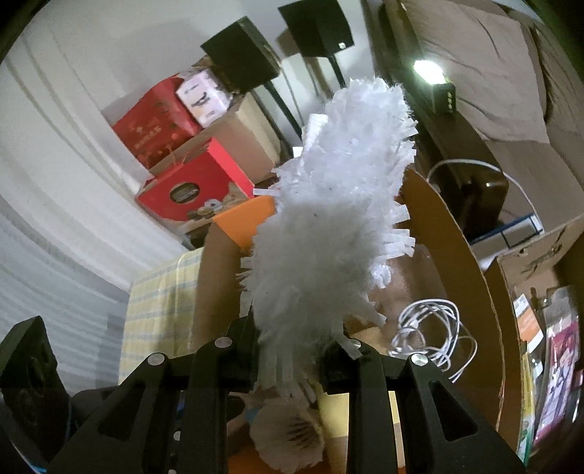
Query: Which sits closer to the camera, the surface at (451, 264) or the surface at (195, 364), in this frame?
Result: the surface at (195, 364)
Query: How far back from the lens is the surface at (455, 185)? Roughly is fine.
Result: about 30cm
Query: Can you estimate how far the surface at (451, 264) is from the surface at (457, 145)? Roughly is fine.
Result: about 29cm
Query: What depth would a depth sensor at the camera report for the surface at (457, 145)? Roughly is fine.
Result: about 29cm
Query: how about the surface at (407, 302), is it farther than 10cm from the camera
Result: yes
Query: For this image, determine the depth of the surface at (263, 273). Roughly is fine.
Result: about 10cm
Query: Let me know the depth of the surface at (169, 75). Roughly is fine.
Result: about 65cm
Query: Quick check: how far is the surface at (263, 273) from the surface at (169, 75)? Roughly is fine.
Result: about 101cm
